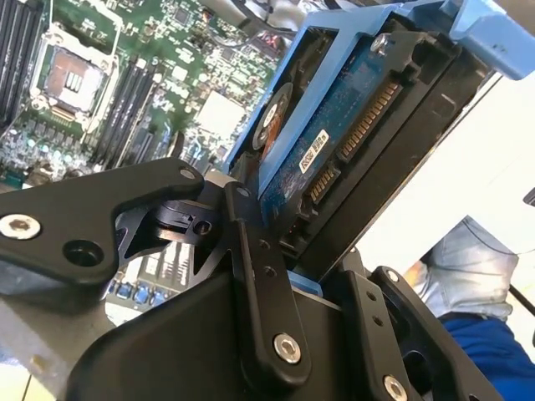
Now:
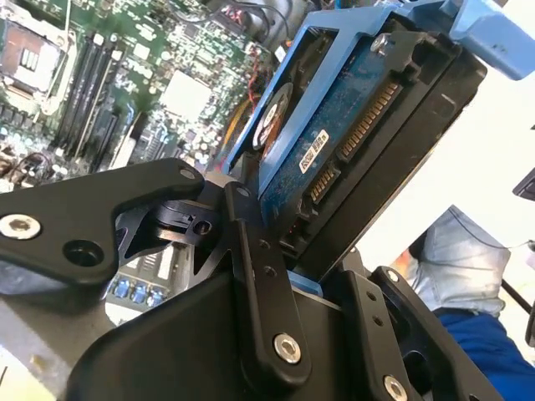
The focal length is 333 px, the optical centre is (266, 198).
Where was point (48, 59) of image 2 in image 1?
[91, 81]
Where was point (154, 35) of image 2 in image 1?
[192, 58]
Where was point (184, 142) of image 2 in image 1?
[215, 157]
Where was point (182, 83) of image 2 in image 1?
[217, 102]
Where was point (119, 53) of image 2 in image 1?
[160, 75]
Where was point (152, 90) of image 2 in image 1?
[188, 109]
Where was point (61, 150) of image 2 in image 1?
[99, 167]
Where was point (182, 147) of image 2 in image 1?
[213, 162]
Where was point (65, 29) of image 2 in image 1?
[111, 54]
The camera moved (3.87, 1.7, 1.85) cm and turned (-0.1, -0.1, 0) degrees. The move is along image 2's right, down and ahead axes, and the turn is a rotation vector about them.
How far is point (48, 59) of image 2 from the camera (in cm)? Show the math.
In image 1: (91, 81)
Lens distortion: small
Without the rotation = (91, 81) rotated by (0.1, 0.1, 0) degrees = (92, 80)
Parallax in x = 92 − 48 = 44 px
Pixels from centre = 92 − 266 = -174 px
Depth = (focal length × move right − pixels from centre × move ahead) / parallax = (333 × 3.87 − (-174) × 1.85) / 44 = (1288.71 − (-321.9)) / 44 = 1610.61 / 44 = 36.6 cm
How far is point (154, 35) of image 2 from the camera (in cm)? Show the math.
In image 1: (192, 58)
Lens distortion: small
Without the rotation = (192, 58) rotated by (0.1, 0.1, 0) degrees = (193, 57)
Parallax in x = 193 − 154 = 39 px
Pixels from centre = 193 − 266 = -73 px
Depth = (focal length × move right − pixels from centre × move ahead) / parallax = (333 × 3.87 − (-73) × 1.85) / 39 = (1288.71 − (-135.05)) / 39 = 1423.76 / 39 = 36.5 cm
